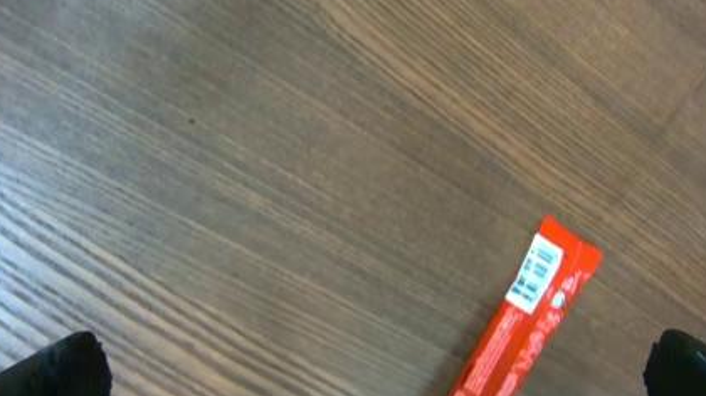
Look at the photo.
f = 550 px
- From this vantage point, how far off is point (x=703, y=119)? (in millimetres) Reply in plain English.
- 254 mm from the camera.
- Tell me the distance between the camera and point (x=138, y=264). (in millimetres) Reply in plain English.
- It's roughly 224 mm from the lens.
- How far off is point (x=254, y=301) from whoever took this picture? (in millimetres) Reply in plain English.
- Roughly 234 mm from the viewpoint.
- Using depth, how far is point (x=254, y=301) from point (x=269, y=224)? (in millimetres) Reply in plain English.
- About 34 mm.
- Find the distance between point (x=646, y=86) and the camera. (in millimetres) Reply in plain English.
- Point (x=646, y=86) sits about 246 mm away.
